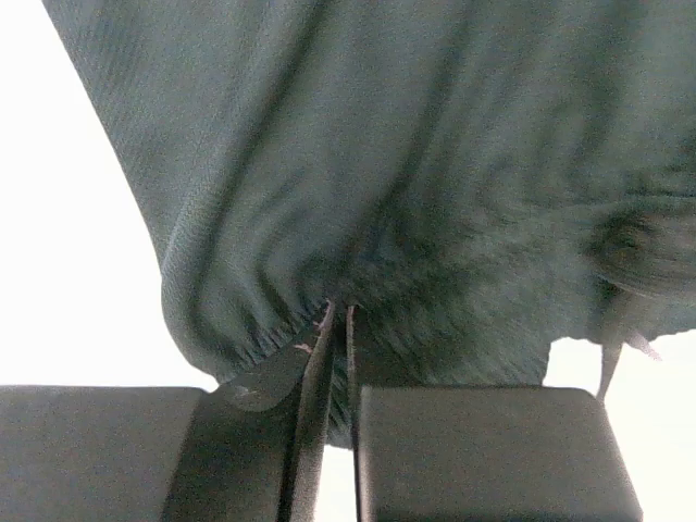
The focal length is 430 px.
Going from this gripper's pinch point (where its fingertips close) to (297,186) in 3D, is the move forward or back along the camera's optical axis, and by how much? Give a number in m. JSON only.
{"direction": "back", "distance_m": 0.025}

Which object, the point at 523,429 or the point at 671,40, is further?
the point at 671,40

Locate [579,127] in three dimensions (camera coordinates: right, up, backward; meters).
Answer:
(0.064, 0.038, -0.123)

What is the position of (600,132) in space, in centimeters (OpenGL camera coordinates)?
(7.1, 3.7, -12.3)

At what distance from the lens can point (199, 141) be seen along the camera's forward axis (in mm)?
123

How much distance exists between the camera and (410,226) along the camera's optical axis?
13.4cm

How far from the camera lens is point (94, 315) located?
178 mm

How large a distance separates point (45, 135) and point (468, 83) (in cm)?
13.8

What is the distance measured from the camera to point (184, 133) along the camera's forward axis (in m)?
0.124

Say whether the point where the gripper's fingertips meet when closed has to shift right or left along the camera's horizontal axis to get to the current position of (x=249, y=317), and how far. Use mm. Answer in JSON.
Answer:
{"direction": "left", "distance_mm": 29}

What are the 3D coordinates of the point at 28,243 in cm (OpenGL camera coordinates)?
(-12.6, 0.6, -16.1)

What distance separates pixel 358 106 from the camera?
0.384ft

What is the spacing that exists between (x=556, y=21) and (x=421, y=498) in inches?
4.92

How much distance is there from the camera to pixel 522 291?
0.454 feet

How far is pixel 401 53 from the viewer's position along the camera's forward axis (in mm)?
112

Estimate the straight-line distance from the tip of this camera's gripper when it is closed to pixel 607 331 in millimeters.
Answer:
96

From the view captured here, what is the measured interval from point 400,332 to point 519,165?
0.207 ft

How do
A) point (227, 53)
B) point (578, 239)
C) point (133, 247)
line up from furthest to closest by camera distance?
point (133, 247)
point (578, 239)
point (227, 53)

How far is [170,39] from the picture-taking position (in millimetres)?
116

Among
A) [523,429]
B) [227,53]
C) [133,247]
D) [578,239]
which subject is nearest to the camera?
[523,429]

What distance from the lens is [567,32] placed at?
114mm

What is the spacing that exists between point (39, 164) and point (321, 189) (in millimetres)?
103

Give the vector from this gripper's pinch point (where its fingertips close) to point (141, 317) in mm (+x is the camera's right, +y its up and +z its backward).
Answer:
(-85, -6, -30)

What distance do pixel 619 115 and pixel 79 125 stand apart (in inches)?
6.65

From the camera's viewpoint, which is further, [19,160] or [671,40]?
[19,160]

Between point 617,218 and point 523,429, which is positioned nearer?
point 523,429
